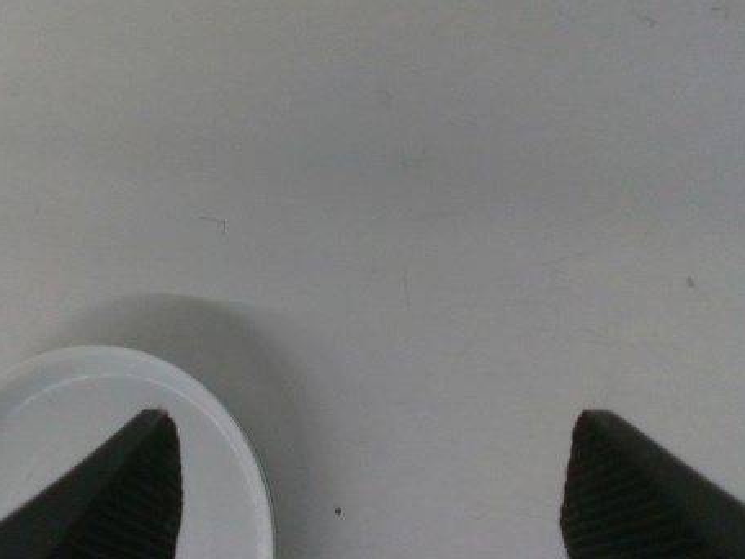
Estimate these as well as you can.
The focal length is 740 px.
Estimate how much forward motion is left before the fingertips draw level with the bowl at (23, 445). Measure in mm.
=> Still 225 millimeters.
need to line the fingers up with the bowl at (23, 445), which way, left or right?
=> I'm going with left.
